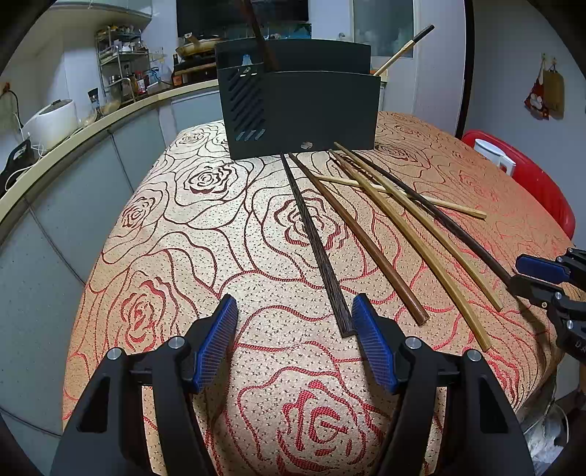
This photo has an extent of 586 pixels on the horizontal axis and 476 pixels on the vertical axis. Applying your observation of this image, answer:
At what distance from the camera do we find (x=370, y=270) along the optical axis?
5.68 inches

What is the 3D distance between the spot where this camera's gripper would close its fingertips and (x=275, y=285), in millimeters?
16

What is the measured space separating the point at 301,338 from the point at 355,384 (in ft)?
0.12

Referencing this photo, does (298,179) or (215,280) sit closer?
(215,280)

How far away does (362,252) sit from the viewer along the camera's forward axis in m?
0.16

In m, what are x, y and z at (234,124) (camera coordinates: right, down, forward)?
(-0.072, -0.150, 0.251)

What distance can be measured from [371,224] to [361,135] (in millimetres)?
176

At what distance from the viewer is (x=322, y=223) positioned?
18.0 centimetres

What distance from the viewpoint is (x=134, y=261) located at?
156mm

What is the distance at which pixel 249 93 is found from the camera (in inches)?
8.82

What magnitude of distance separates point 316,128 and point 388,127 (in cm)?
23.4

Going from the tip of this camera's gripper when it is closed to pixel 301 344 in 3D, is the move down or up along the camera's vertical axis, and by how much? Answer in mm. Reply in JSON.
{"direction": "down", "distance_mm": 19}

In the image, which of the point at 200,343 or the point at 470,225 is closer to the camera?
the point at 200,343

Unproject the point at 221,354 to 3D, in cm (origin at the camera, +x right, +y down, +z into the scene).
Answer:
(-3.3, 5.2, 9.2)

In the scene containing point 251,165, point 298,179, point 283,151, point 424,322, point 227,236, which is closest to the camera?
point 424,322

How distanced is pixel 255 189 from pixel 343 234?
0.342ft

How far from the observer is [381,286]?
0.14 metres

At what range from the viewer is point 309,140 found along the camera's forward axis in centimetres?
28.2

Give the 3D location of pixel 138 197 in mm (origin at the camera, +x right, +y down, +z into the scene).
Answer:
(-197, -58, 236)

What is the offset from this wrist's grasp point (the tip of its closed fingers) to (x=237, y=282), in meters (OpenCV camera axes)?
(-0.035, -0.010, 0.011)

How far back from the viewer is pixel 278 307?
0.418 feet

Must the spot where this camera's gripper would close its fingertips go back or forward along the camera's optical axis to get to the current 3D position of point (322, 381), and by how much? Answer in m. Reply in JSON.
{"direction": "back", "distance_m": 0.035}

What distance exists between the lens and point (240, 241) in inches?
6.63

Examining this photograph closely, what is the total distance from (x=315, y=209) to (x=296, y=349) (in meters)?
0.12

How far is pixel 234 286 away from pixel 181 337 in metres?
0.06

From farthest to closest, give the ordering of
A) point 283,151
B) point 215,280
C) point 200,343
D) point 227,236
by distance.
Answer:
1. point 283,151
2. point 227,236
3. point 215,280
4. point 200,343
